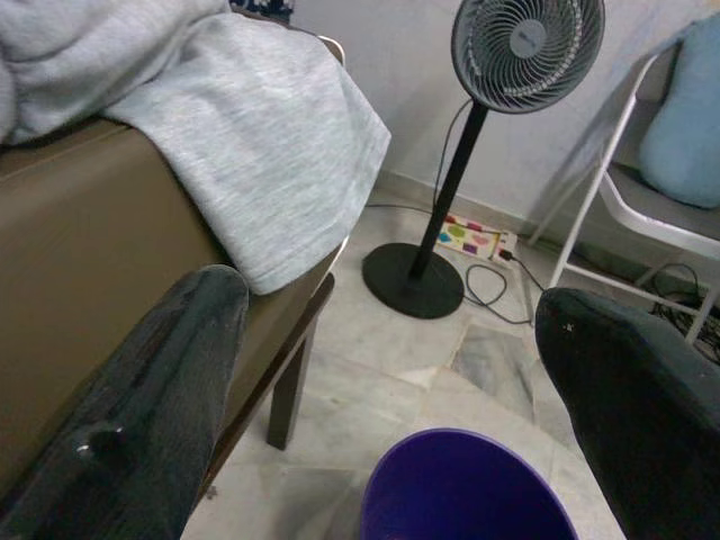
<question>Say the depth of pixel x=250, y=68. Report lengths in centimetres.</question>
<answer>about 25.2 centimetres</answer>
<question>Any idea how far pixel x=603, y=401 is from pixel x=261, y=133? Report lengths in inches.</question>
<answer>about 8.7 inches</answer>
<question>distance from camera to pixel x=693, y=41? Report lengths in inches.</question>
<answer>about 42.6 inches</answer>
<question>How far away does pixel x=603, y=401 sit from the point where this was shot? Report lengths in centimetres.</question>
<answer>about 7.6 centimetres</answer>
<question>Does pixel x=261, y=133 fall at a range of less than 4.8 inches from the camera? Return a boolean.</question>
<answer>false</answer>
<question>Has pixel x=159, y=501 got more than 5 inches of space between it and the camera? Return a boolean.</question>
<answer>false</answer>
